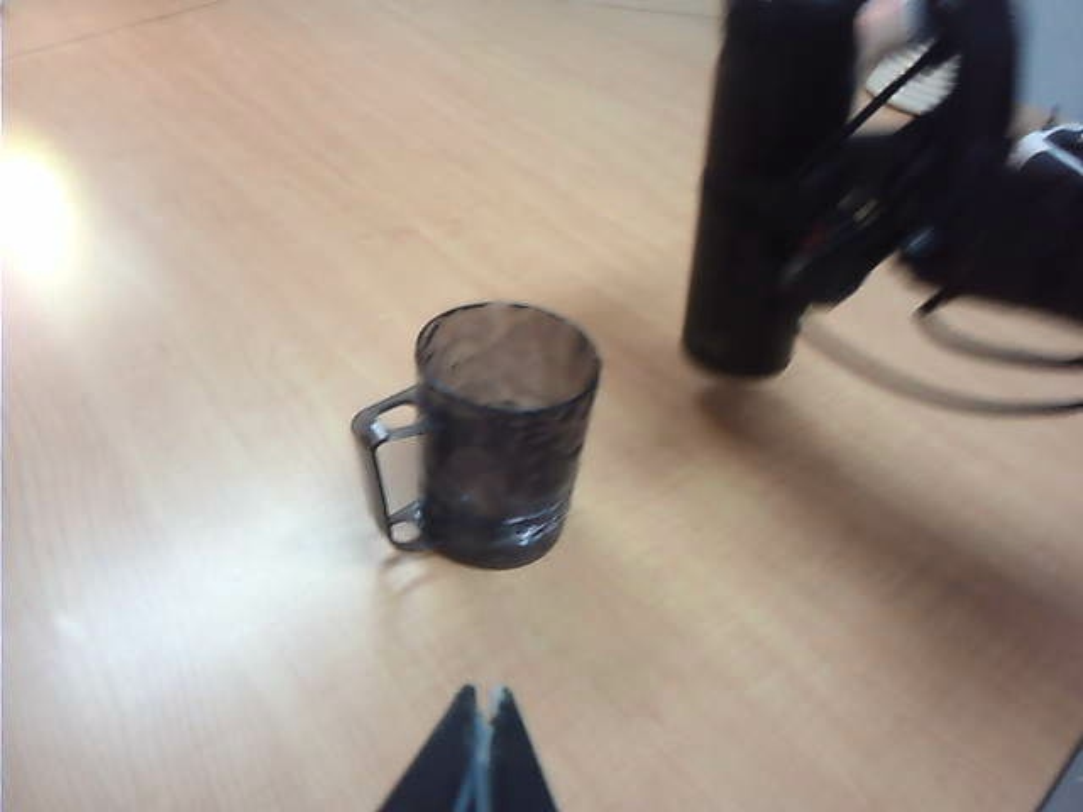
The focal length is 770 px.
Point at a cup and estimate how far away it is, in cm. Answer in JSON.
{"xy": [500, 433], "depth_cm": 29.2}
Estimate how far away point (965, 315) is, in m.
0.59
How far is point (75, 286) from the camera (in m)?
0.47
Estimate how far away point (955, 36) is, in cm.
28.5
